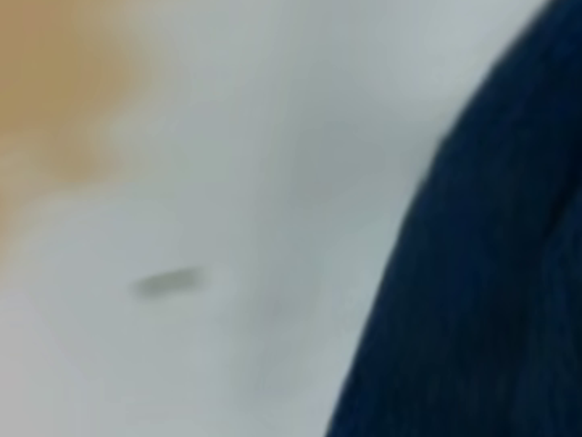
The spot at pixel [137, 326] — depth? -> Approximately 14.3 centimetres
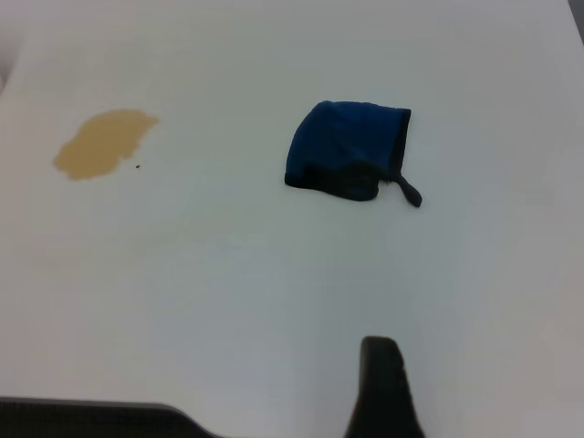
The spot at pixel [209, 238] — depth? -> Approximately 54.8 centimetres
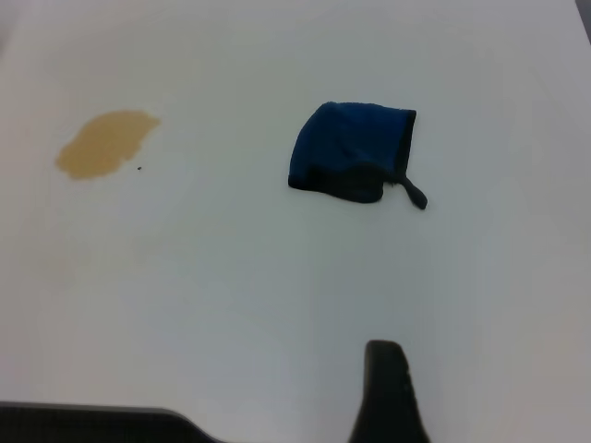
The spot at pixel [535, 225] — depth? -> Approximately 55.7 centimetres
